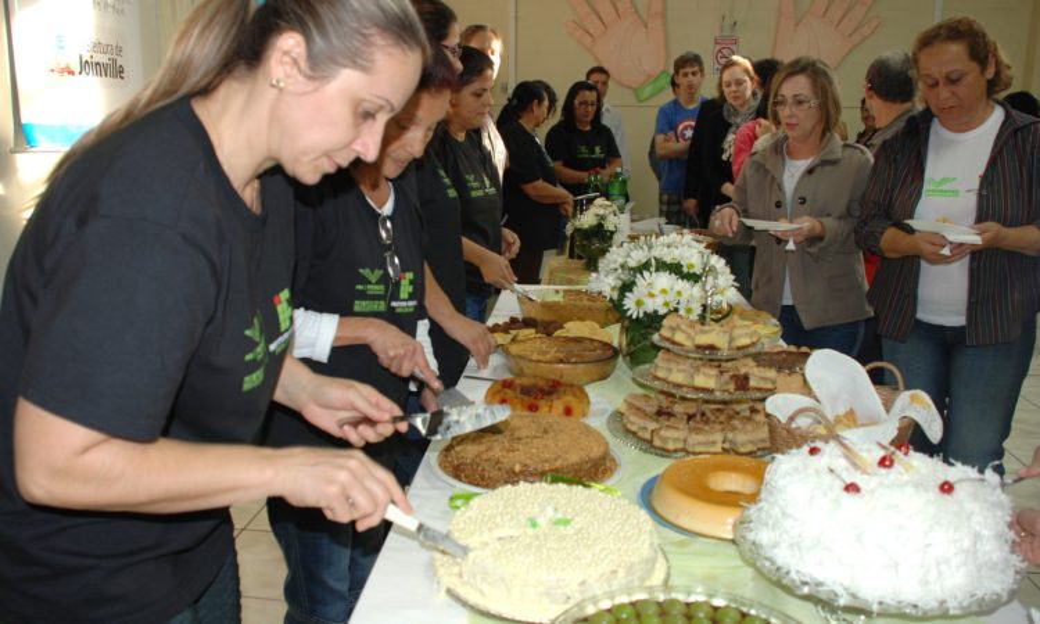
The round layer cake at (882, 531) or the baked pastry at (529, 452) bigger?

It'd be the round layer cake.

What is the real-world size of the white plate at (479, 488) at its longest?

I'd put the white plate at (479, 488) at 0.28 metres.

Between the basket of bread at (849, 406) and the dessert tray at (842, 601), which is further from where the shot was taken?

The basket of bread.

